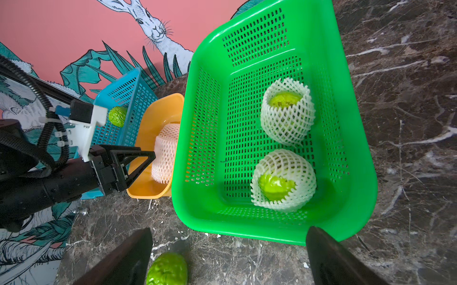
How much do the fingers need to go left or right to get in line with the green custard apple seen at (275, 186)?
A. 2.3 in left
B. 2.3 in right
B
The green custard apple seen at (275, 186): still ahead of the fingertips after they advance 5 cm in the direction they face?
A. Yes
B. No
A
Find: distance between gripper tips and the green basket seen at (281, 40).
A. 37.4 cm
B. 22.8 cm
A
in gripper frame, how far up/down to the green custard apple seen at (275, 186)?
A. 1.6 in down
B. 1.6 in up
A
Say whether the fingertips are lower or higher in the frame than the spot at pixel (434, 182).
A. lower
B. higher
A
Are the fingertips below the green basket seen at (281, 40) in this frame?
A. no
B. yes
B
